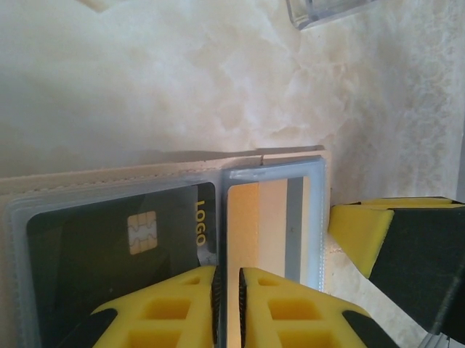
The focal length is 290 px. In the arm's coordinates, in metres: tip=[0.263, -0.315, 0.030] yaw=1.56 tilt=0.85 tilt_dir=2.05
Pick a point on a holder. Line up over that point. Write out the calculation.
Holder: at (109, 174)
Going straight down, the gripper lands at: (208, 270)
Error right in the image ~ -0.031 m
Error up in the image ~ 0.036 m
Image right, in the arm's axes = (cos(yaw), sin(yaw)) = (cos(1.56), sin(1.56)) = (0.011, 1.000)
Image up, in the arm's axes = (-sin(yaw), cos(yaw)) = (-1.000, 0.011)
Move = error right * image right + error up * image up = -0.031 * (0.011, 1.000) + 0.036 * (-1.000, 0.011) = (-0.036, -0.031) m
New position = tip + move = (0.263, -0.315) + (-0.036, -0.031) = (0.227, -0.346) m
Length of the move = sqrt((-0.036)**2 + (-0.031)**2) = 0.048 m
Lined up to begin with (within 0.02 m)? 0.048 >= 0.02, so no
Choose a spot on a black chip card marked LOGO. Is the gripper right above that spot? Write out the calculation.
Black chip card marked LOGO: at (109, 240)
Going straight down, the gripper lands at: (208, 270)
Error right in the image ~ -0.034 m
Error up in the image ~ 0.019 m
Image right, in the arm's axes = (cos(yaw), sin(yaw)) = (cos(1.56), sin(1.56)) = (0.011, 1.000)
Image up, in the arm's axes = (-sin(yaw), cos(yaw)) = (-1.000, 0.011)
Move = error right * image right + error up * image up = -0.034 * (0.011, 1.000) + 0.019 * (-1.000, 0.011) = (-0.019, -0.034) m
New position = tip + move = (0.263, -0.315) + (-0.019, -0.034) = (0.244, -0.349) m
Length of the move = sqrt((-0.019)**2 + (-0.034)**2) = 0.039 m
Lined up (within 0.02 m)? 0.039 >= 0.02, so no
